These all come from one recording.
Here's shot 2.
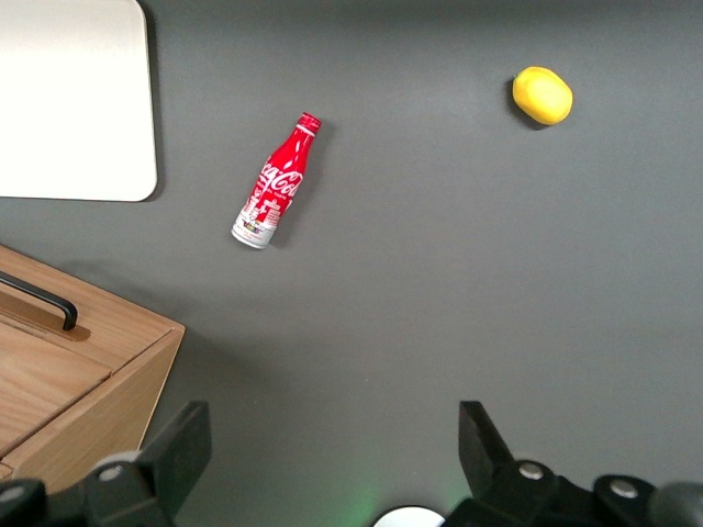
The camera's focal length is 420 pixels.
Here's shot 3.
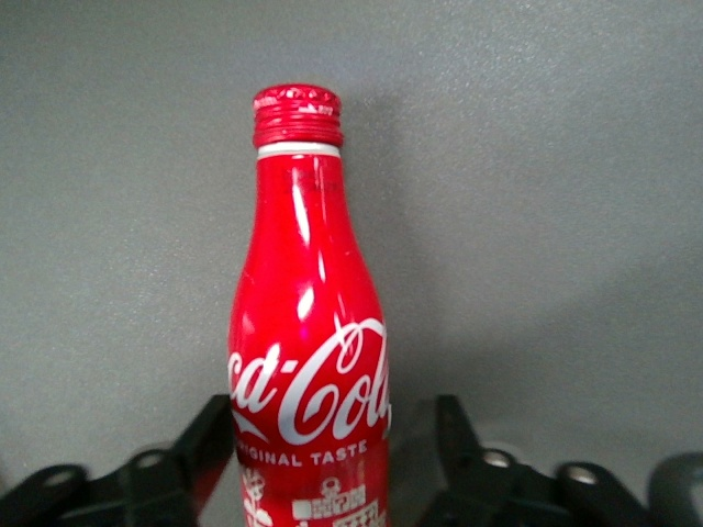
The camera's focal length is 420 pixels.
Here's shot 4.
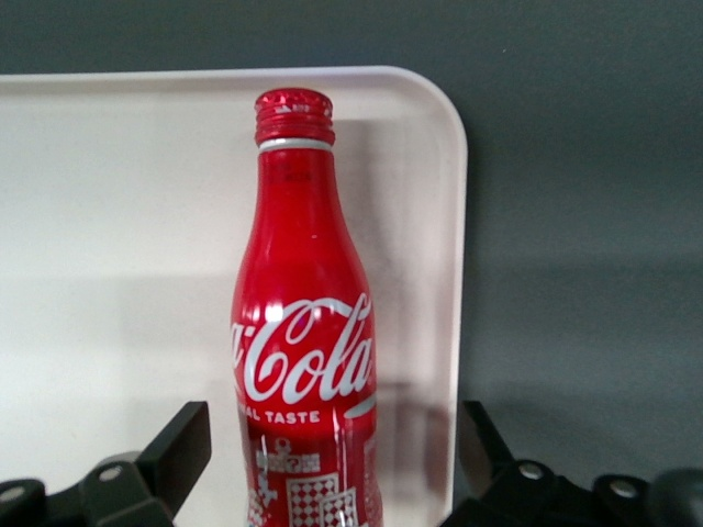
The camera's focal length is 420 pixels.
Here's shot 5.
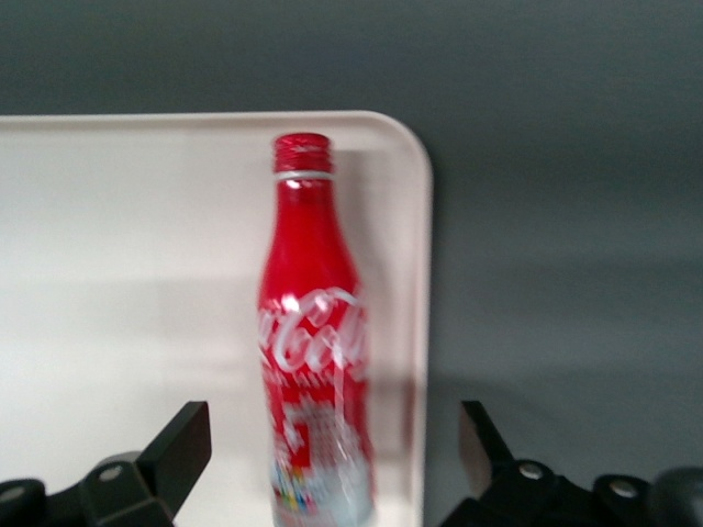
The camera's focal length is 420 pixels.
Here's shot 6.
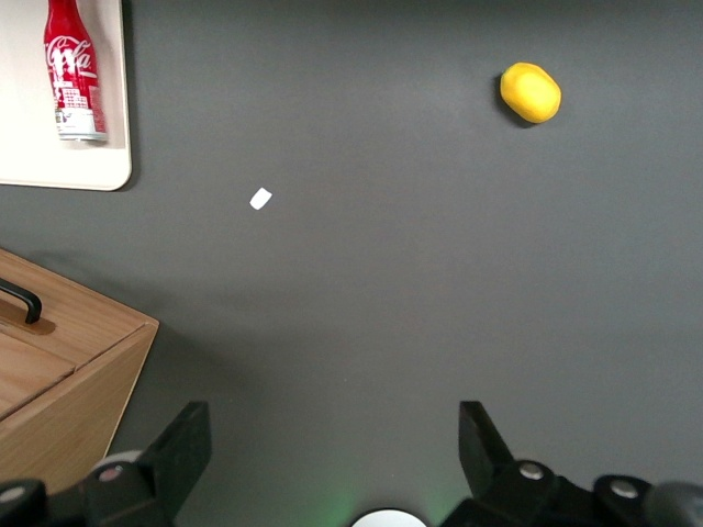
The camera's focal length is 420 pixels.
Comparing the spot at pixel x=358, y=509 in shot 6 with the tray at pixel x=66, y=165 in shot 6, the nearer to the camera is the tray at pixel x=66, y=165 in shot 6.
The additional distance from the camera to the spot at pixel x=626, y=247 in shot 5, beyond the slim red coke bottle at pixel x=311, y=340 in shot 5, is 0.035 meters.
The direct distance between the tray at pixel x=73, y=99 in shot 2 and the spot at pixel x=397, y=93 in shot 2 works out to 0.439 meters.
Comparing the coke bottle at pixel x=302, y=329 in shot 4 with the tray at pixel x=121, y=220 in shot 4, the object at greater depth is the tray.
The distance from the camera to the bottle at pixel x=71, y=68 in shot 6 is 0.498 meters.
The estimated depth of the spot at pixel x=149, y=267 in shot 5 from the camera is 0.244 meters.
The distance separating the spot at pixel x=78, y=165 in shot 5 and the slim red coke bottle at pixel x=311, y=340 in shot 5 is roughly 0.178 meters.
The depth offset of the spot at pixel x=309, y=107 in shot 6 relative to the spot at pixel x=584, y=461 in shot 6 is -0.115 meters.
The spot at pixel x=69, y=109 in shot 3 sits 0.171 meters from the camera.
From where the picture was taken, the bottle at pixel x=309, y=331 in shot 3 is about 0.114 meters away.
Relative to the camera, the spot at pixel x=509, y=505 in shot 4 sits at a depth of 0.082 meters.
